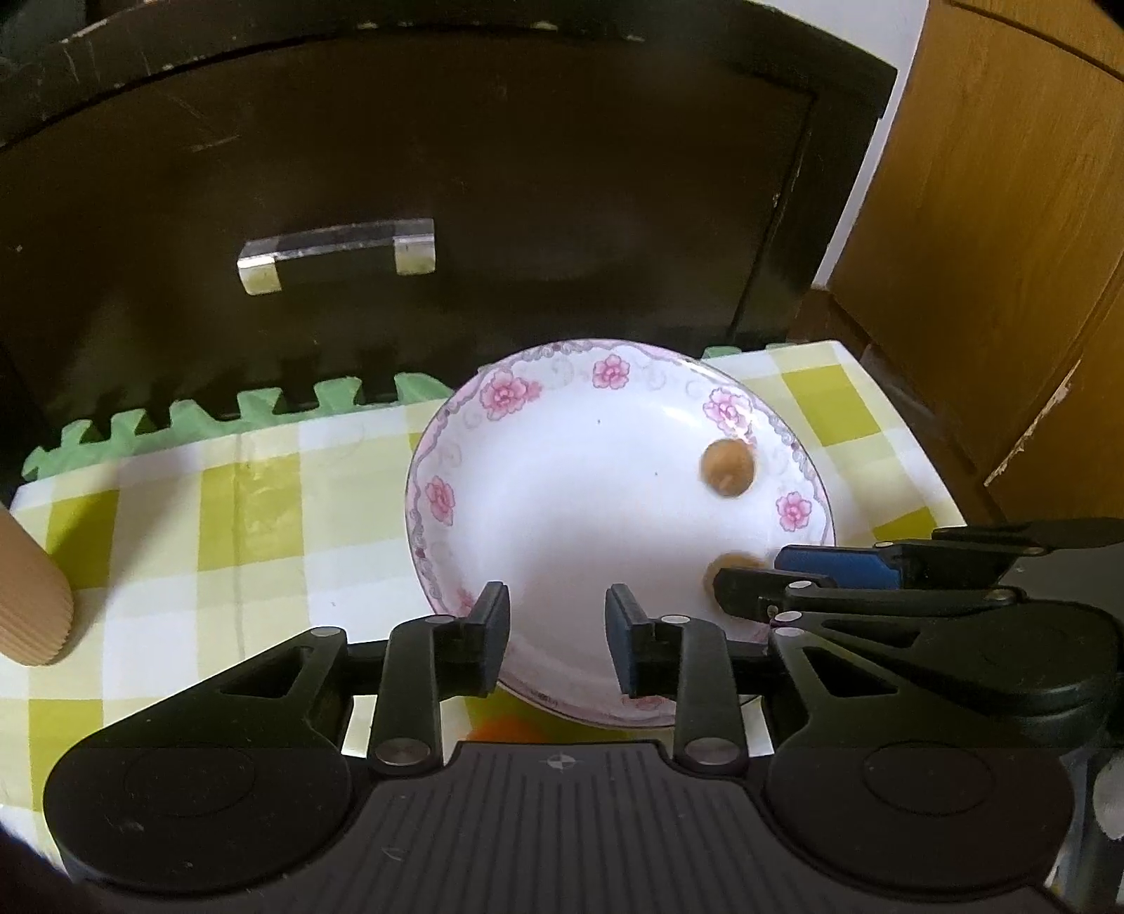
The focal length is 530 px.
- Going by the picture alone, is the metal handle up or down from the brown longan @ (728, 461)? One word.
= up
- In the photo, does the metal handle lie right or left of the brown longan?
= left
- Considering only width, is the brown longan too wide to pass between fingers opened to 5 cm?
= no
